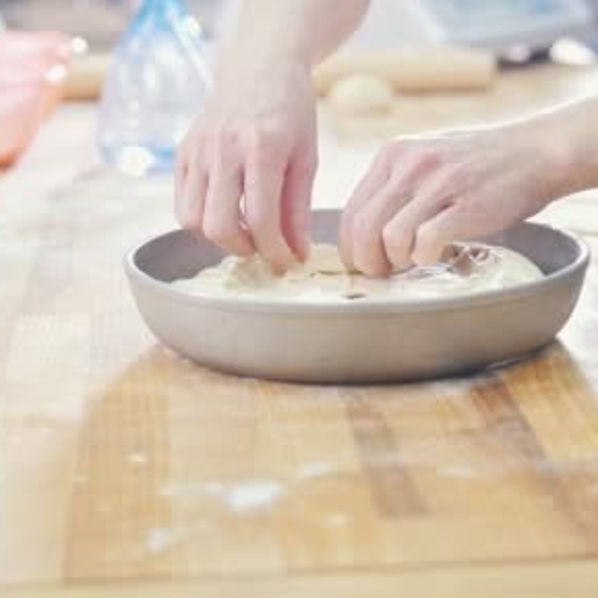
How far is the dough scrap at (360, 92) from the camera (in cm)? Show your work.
Endpoints: (326, 96), (395, 96)
Real span: about 8.2 cm
Span in the image = 395 - 326 = 69 px
Focal length: about 1740 px
Depth = focal length * real span / span in the image = 1740 * 8.2 / 69 = 206.8 cm
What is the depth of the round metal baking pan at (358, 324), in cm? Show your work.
Endpoints: (134, 301), (583, 290)
Real span: about 26.3 cm
Span in the image = sqrt((583 - 134)^2 + (301 - 290)^2) = 449 px
Depth = focal length * real span / span in the image = 1740 * 26.3 / 449 = 101.9 cm
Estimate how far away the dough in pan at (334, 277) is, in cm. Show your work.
Endpoints: (180, 279), (541, 277)
Real span: about 24.1 cm
Span in the image = sqrt((541 - 180)^2 + (279 - 277)^2) = 361 px
Depth = focal length * real span / span in the image = 1740 * 24.1 / 361 = 116.2 cm
